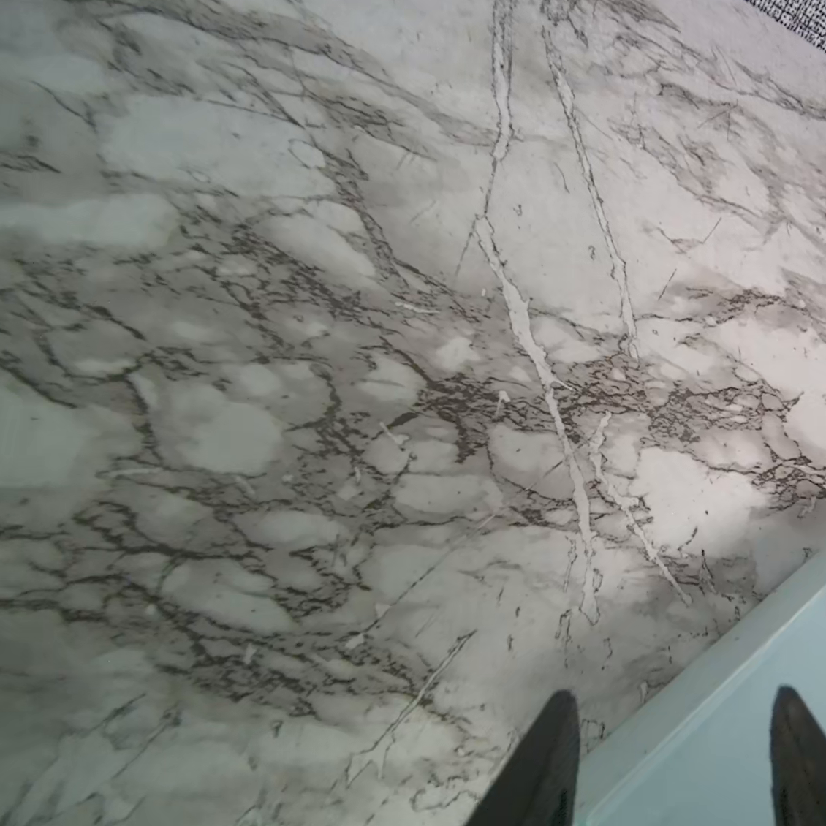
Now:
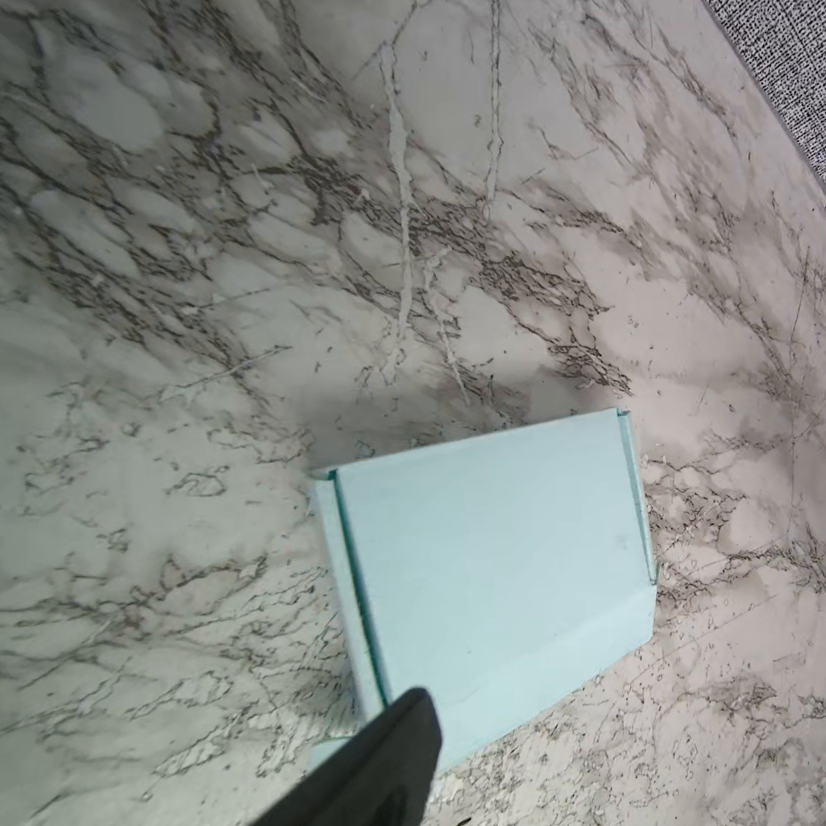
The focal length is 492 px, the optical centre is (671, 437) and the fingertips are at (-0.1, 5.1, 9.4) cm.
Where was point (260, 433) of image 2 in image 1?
[470, 769]
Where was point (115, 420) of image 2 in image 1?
out of view
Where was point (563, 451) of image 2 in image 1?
out of view
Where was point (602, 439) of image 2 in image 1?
out of view
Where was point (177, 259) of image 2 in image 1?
[328, 581]
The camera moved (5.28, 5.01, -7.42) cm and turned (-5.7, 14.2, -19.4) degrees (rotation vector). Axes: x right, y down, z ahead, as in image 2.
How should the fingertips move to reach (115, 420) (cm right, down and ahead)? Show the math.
Match in image 1: out of view, so can't triangulate
Estimated depth ≈ 17.9 cm
Right of the camera ≈ -20.4 cm
Down from the camera ≈ -0.6 cm
Offset = (right, down, depth) − fingertips = (-20.4, -0.6, 17.9) − (-0.1, 5.1, 9.4) = (-20.3, -5.7, 8.5) cm
Is that point where the fingertips would close? no
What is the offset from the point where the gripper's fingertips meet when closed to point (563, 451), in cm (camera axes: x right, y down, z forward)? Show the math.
Match in image 1: out of view, so can't triangulate
Estimated depth ≈ 26.1 cm
Right of the camera = (x − centre x) × depth ÷ focal length = (563 − 671) × 26.1 ÷ 492 = -5.7 cm
Down from the camera = (y − centre y) × depth ÷ focal length = (451 − 437) × 26.1 ÷ 492 = 0.7 cm
Offset = (right, down, depth) − fingertips = (-5.7, 0.7, 26.1) − (-0.1, 5.1, 9.4) = (-5.6, -4.4, 16.7) cm
Is that point where the fingertips would close? no
